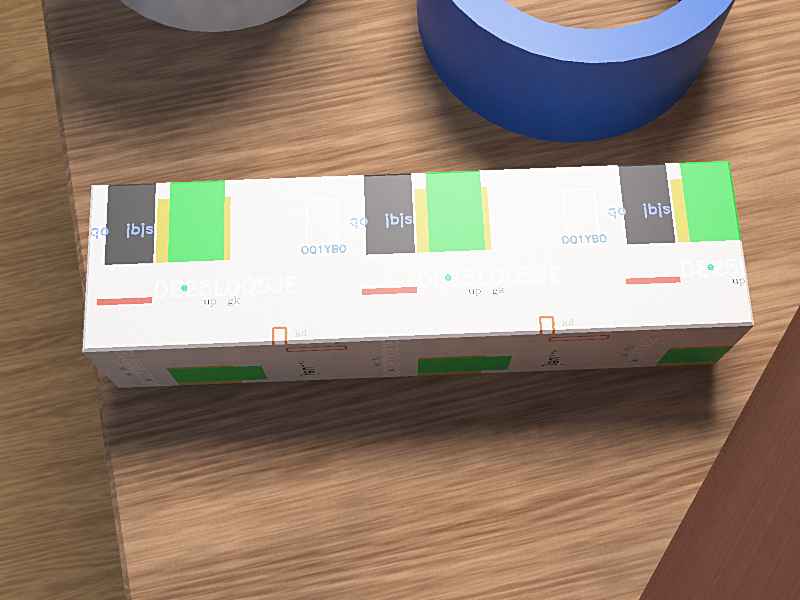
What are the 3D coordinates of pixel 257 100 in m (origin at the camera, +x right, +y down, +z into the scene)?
(-0.045, -0.064, 0.353)

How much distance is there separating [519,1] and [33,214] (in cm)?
90.6

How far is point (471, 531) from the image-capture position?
309mm

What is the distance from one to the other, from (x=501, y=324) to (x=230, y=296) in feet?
0.234

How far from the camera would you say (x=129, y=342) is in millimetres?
286

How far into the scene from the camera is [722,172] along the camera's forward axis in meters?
0.301

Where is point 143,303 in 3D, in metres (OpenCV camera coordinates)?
(-0.067, 0.001, 0.290)

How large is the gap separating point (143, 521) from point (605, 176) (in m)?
0.160

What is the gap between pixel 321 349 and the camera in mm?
293

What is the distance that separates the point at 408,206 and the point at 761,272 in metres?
0.114

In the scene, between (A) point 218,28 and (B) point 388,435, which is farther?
(A) point 218,28

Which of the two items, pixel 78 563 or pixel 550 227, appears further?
pixel 78 563

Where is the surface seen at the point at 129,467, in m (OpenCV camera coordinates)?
(-0.077, 0.048, 0.315)

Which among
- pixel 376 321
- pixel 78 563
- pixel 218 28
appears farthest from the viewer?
pixel 78 563

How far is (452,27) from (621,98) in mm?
54

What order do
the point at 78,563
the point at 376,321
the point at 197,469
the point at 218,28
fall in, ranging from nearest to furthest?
the point at 376,321, the point at 197,469, the point at 218,28, the point at 78,563

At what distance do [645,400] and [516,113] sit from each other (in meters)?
0.095

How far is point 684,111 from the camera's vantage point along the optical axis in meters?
0.351

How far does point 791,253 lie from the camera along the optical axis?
33.5 centimetres

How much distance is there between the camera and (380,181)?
0.300m

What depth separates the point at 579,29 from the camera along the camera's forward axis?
30.5 centimetres

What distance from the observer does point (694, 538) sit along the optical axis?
0.276 metres
